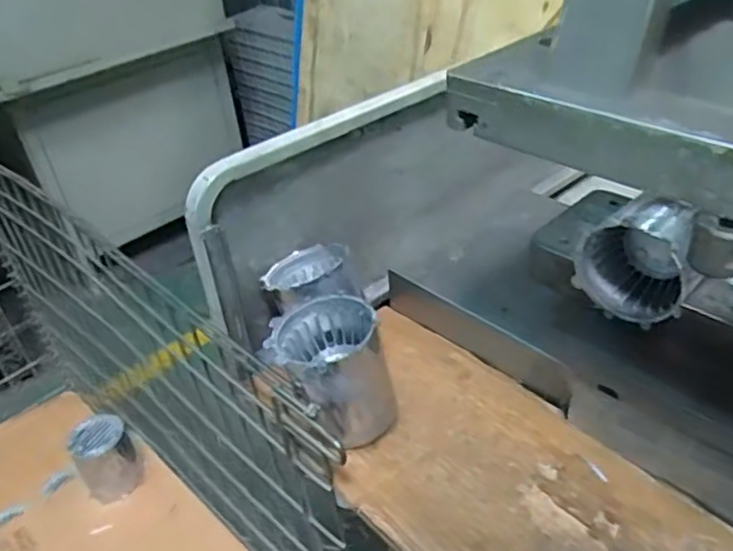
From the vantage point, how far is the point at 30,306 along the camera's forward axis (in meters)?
1.288

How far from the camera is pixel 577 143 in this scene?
0.375m

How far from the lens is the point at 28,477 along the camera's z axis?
1.258 m

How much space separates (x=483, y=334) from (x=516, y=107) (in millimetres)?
318

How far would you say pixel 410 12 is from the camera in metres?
1.563

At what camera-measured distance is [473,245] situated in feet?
2.360

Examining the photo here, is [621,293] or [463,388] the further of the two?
[463,388]

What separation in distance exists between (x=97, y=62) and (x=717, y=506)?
1801 mm

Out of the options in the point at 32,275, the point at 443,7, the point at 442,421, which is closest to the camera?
the point at 442,421

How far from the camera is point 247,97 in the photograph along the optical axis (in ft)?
7.313

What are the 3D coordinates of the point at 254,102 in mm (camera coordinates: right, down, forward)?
(-400, -616, 2260)

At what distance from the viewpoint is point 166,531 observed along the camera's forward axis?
96.5 centimetres

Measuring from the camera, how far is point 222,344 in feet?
2.094

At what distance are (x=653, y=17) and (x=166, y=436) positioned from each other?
90.5cm

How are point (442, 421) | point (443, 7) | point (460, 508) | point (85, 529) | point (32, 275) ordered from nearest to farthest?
1. point (460, 508)
2. point (442, 421)
3. point (85, 529)
4. point (32, 275)
5. point (443, 7)

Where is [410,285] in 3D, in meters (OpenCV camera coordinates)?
(0.051, 0.011, 0.731)

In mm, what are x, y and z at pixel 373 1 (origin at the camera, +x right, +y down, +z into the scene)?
(21, -751, 1735)

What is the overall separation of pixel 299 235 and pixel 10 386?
4.244ft

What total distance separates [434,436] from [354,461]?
81 millimetres

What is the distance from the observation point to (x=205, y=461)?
881 mm

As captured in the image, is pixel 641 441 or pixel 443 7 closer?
pixel 641 441

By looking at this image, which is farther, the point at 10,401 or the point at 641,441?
the point at 10,401

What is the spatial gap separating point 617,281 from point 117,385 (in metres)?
1.213
